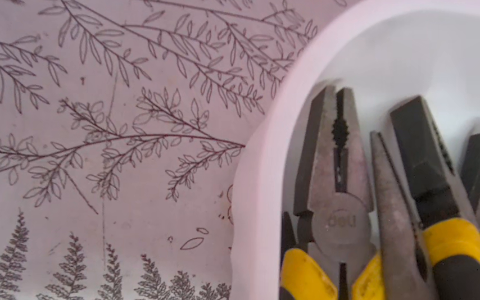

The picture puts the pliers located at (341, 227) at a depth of 11.7 cm.
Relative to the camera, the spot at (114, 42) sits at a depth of 14.6 cm.
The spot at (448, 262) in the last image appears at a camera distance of 11.4 cm.
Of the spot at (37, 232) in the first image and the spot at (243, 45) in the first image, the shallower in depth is the spot at (37, 232) in the first image.
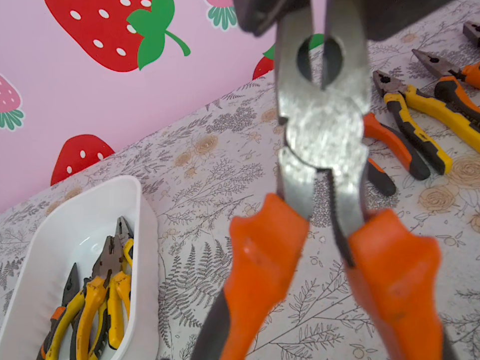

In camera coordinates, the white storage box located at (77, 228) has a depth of 42.9 cm.
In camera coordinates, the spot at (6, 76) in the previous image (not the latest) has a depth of 13.5 cm.
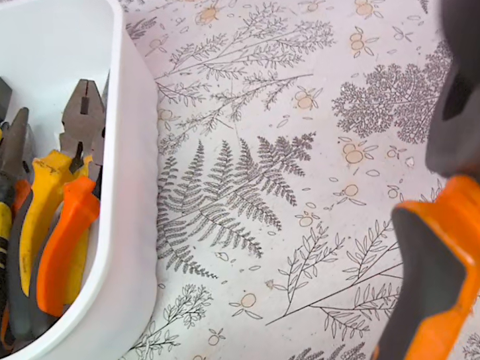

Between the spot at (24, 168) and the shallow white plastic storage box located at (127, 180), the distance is 11.3 cm.
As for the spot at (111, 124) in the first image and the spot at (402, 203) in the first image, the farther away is the spot at (111, 124) in the first image.
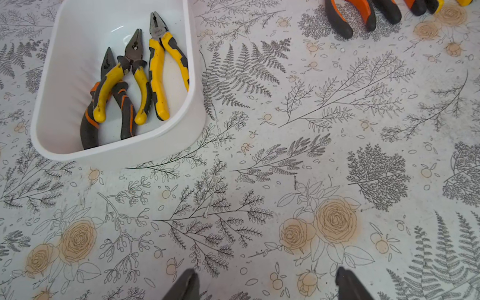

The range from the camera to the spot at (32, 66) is 39.7 cm.
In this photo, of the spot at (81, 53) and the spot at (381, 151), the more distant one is the spot at (81, 53).
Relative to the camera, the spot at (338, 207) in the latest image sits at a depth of 21.8 cm.
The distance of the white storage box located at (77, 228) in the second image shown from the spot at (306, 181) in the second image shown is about 42.6 cm.
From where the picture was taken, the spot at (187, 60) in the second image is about 55.6 cm away.
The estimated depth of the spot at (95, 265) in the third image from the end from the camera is 38.8 cm.
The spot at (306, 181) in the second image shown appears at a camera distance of 7.7 cm.
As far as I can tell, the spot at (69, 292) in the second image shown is 38.7 cm from the camera.
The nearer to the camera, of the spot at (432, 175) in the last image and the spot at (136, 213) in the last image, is the spot at (432, 175) in the last image.
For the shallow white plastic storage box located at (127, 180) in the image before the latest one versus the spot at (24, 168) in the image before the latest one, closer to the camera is the shallow white plastic storage box located at (127, 180) in the image before the latest one.
